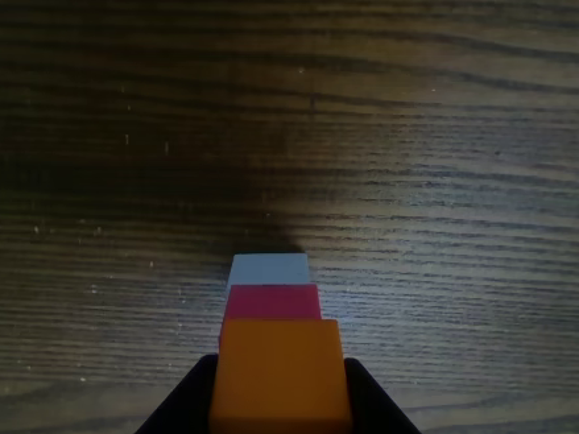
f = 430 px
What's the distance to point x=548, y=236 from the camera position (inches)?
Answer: 6.0 inches
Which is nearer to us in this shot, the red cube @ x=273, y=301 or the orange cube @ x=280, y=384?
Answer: the orange cube
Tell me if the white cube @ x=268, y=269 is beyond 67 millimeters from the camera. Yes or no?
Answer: yes
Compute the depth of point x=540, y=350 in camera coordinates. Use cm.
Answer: 16.7 centimeters
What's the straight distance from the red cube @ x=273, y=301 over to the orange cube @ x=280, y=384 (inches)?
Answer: 1.2 inches
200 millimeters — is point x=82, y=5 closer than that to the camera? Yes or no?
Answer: yes
